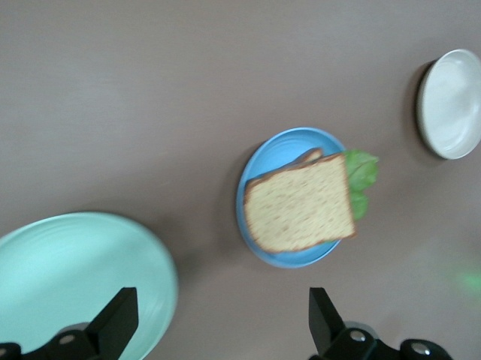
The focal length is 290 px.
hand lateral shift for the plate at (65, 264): left: 18.0 cm
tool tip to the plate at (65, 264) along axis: 14.2 cm
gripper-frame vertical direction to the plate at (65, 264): down
